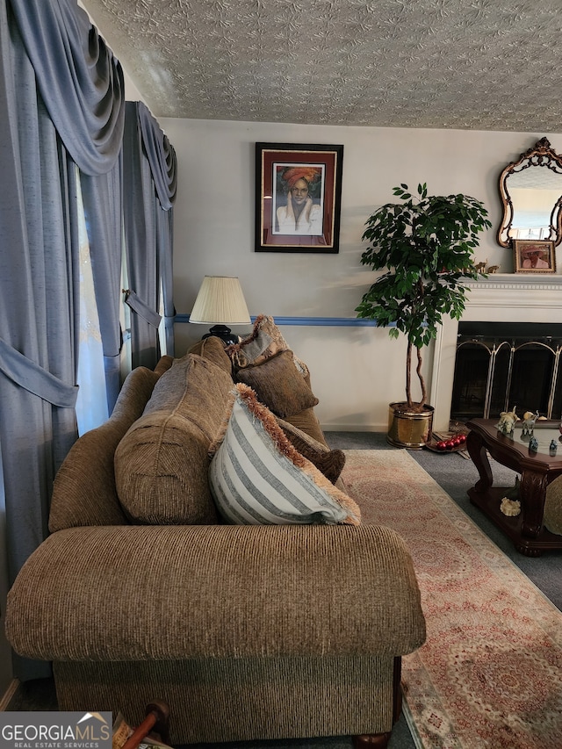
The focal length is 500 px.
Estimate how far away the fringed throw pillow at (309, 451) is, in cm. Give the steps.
Endpoints: (277, 417), (340, 476)
True span ≈ 23.3 cm
Span in the image = √((340 - 277)² + (476 - 417)²) = 86 px
Distance = focal length × true span / span in the image = 500 × 23.3 / 86 = 135.5 cm
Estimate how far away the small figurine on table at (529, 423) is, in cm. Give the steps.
Endpoints: (532, 412), (525, 435)
True span ≈ 13.0 cm
Span in the image = √((532 - 525)² + (435 - 412)²) = 24 px
Distance = focal length × true span / span in the image = 500 × 13.0 / 24 = 270.8 cm
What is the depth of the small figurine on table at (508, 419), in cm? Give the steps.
Endpoints: (514, 406), (502, 433)
True span ≈ 16.0 cm
Span in the image = √((514 - 502)² + (433 - 406)²) = 30 px
Distance = focal length × true span / span in the image = 500 × 16.0 / 30 = 266.7 cm
